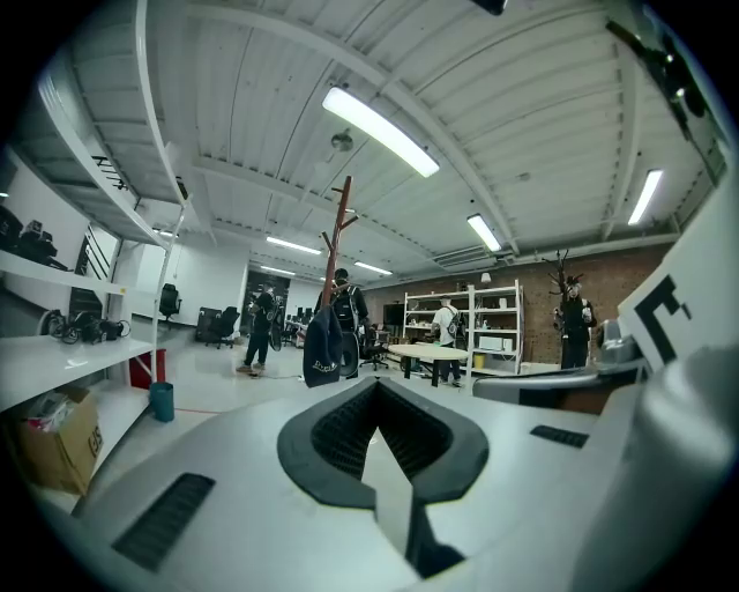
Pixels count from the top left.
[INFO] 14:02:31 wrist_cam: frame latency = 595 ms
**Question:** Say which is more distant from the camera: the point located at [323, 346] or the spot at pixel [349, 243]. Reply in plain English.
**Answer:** I'd go with the spot at pixel [349, 243].

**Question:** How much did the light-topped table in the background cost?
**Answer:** The photo doesn't show what the table cost, so I can't tell.

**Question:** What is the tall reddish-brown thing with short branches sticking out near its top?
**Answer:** It is a coat stand.

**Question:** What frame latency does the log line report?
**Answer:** The log line reports a frame latency of 595 ms.

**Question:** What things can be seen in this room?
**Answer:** People, shelves, coat stands, office chairs, a table, ceiling lights, a bin and a box.

